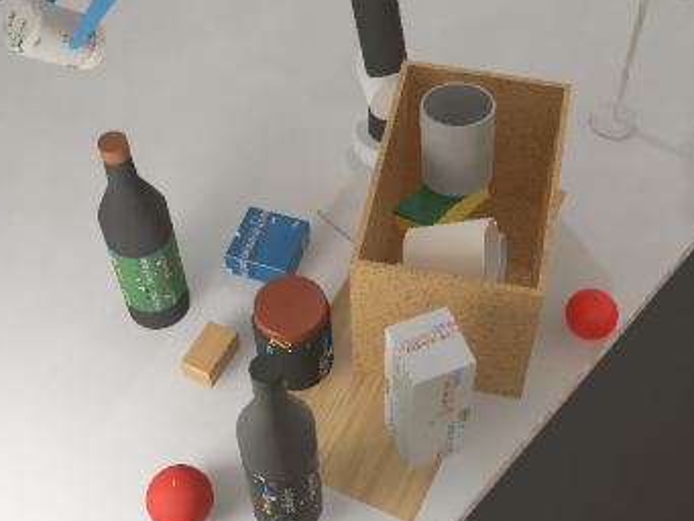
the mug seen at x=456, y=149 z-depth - 1.19 m.
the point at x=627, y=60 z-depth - 1.41 m.
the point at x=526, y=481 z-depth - 2.00 m.
